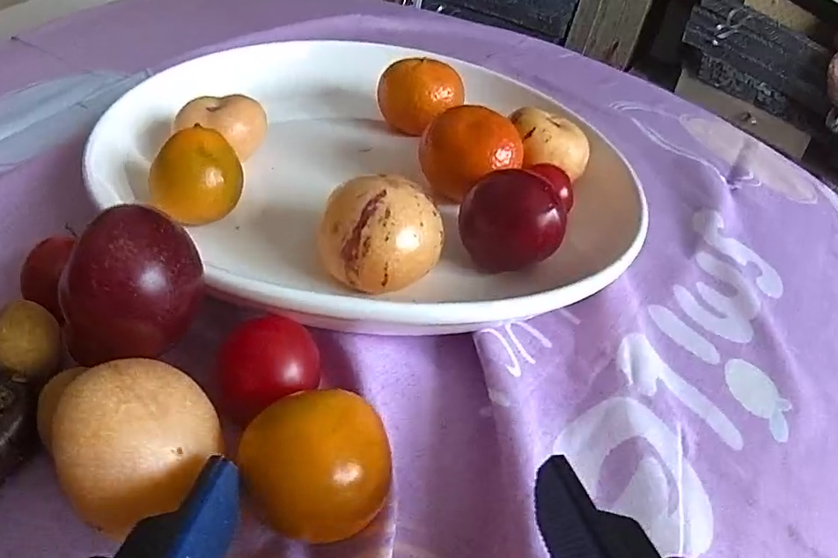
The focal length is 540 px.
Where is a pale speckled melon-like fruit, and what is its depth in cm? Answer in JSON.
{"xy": [381, 232], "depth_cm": 17.1}
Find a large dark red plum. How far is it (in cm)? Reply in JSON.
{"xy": [131, 282], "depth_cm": 11.5}
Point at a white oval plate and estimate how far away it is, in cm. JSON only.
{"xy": [605, 270], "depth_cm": 17.3}
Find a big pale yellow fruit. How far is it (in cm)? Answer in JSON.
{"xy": [135, 444], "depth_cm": 10.7}
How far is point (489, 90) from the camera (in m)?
0.308
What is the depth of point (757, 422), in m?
0.185
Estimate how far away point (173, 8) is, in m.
0.510
